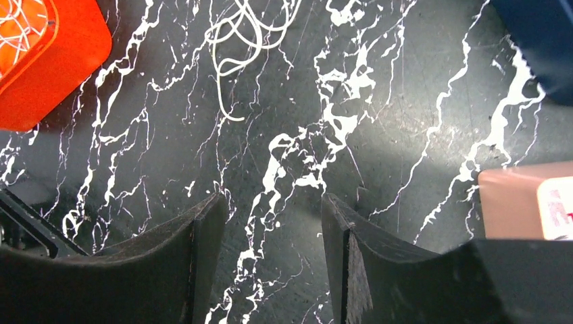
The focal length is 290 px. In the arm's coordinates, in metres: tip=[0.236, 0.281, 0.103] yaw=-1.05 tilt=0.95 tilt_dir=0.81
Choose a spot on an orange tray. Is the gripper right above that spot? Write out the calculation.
Orange tray: pixel (70, 50)
Where the gripper would land: (317, 188)
Gap right in the image ≈ -0.226 m
Gap up in the image ≈ 0.130 m
Image right, in the arm's axes = (cos(yaw), sin(yaw)) = (cos(-1.05), sin(-1.05)) = (0.498, -0.867)
Image up, in the arm's axes = (-sin(yaw), cos(yaw)) = (0.867, 0.498)
Move = gap right · image right + gap up · image up = -0.226 · (0.498, -0.867) + 0.130 · (0.867, 0.498) = (0.000, 0.261) m
Goal = tip + move = (0.236, 0.281) + (0.000, 0.261) = (0.236, 0.542) m
Distance to move = √(0.000² + 0.261²) = 0.261 m
Lined up (within 0.02 m)? 0.261 ≥ 0.02, so no
